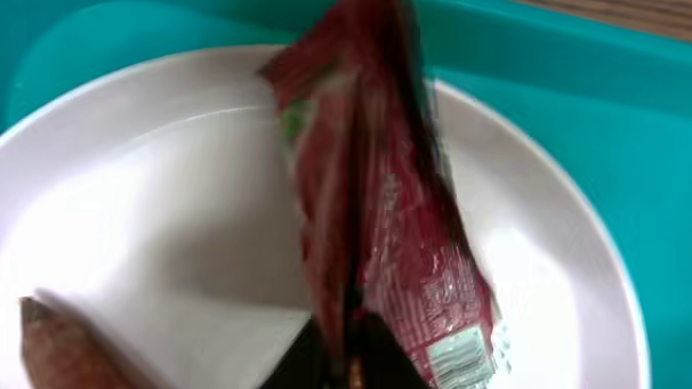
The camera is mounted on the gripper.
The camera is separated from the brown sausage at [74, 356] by 10.0cm.
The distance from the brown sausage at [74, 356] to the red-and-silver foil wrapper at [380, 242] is 8.8cm.
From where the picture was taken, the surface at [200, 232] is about 10.3cm away.
